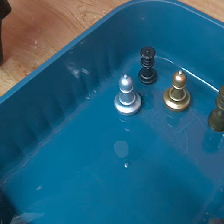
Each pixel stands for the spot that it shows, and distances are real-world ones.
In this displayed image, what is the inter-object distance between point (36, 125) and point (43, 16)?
0.168 m

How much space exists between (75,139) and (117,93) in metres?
0.055

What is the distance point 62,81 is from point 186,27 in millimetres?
124

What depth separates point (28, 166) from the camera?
26.0 centimetres

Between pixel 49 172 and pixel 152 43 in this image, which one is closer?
pixel 49 172

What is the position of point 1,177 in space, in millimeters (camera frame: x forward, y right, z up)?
(251, -90, -48)

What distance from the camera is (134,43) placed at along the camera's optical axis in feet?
0.970

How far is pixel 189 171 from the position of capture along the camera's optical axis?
24.5 cm

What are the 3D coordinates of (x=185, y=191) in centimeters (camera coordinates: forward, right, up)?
(23.7, 5.8, -5.7)

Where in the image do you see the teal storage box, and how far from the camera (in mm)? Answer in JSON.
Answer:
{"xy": [56, 106], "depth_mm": 264}

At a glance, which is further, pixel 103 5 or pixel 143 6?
pixel 103 5

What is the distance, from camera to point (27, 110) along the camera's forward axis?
0.241 meters

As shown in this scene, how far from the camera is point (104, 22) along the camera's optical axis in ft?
0.848

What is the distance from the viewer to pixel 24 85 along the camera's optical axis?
0.751ft

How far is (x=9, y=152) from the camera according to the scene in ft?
0.811

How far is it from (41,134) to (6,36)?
0.151m

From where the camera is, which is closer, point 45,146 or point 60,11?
point 45,146

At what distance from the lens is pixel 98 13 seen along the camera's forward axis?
35.9 centimetres
